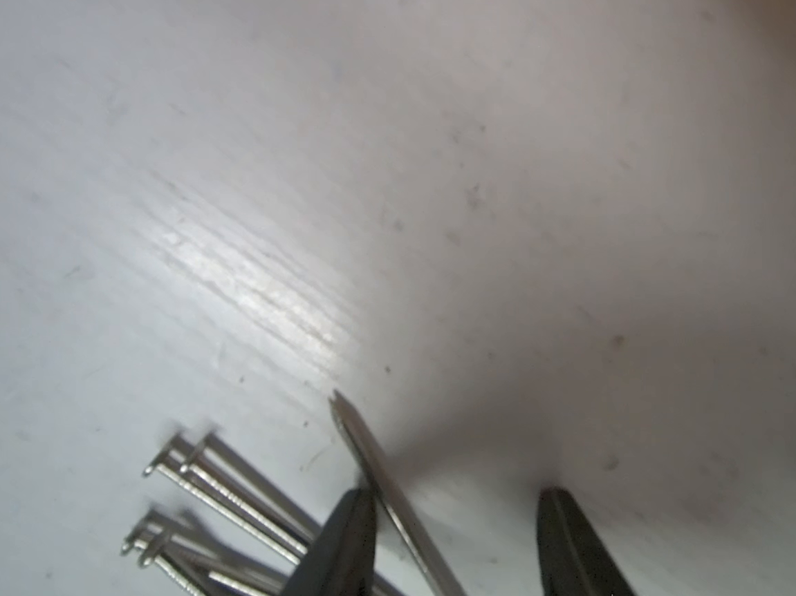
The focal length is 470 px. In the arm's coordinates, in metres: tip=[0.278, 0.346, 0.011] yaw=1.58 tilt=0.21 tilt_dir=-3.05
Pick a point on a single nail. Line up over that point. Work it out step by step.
Single nail: pixel (413, 527)
Spot straight below the gripper: (456, 513)
Error right in the image ≈ -0.009 m
Error up in the image ≈ -0.003 m
Image right, in the arm's axes = (cos(yaw), sin(yaw)) = (cos(1.58), sin(1.58)) = (-0.009, 1.000)
Image up, in the arm's axes = (-sin(yaw), cos(yaw)) = (-1.000, -0.009)
Move = error right · image right + error up · image up = -0.009 · (-0.009, 1.000) + (-0.003) · (-1.000, -0.009) = (0.003, -0.009) m
Goal = tip + move = (0.278, 0.346) + (0.003, -0.009) = (0.281, 0.337) m
Length of the move = √(0.003² + (-0.009)²) = 0.009 m
Lined up to begin with (within 0.02 m)? 0.009 < 0.02, so yes
